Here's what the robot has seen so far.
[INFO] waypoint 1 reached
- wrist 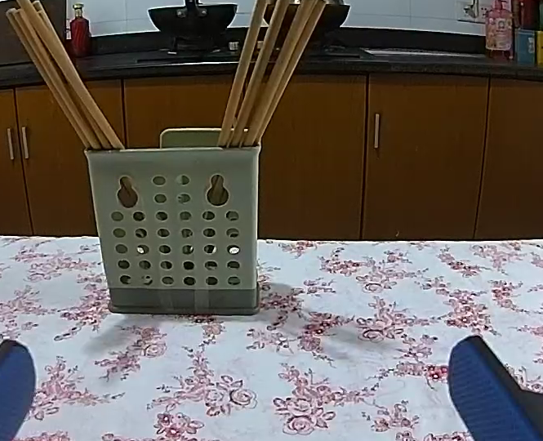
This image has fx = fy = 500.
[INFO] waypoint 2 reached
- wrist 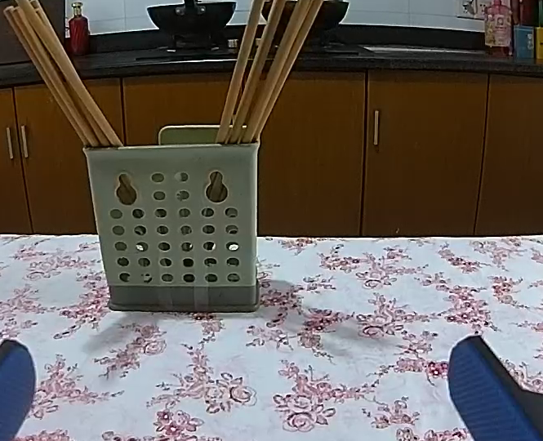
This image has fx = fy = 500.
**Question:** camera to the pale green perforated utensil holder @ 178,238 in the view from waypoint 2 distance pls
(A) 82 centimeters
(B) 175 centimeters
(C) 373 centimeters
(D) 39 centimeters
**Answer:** (D)

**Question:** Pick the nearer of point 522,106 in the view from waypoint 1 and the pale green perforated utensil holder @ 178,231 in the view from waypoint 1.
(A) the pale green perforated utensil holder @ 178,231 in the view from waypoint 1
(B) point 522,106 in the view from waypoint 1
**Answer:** (A)

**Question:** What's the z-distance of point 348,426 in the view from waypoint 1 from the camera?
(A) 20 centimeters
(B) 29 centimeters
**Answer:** (B)

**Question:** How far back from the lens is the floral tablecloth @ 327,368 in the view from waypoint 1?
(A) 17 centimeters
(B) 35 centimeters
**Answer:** (B)

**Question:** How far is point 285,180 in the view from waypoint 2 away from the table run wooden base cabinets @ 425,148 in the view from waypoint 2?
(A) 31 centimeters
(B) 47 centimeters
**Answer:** (B)

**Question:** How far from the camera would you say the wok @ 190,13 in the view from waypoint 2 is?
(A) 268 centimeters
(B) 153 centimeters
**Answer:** (B)

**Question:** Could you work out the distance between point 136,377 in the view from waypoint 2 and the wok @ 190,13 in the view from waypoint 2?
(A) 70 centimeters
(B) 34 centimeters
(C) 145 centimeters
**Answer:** (C)

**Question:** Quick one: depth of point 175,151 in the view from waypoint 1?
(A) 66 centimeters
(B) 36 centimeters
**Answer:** (B)

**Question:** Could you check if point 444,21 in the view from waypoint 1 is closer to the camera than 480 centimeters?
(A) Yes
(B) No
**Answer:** (A)

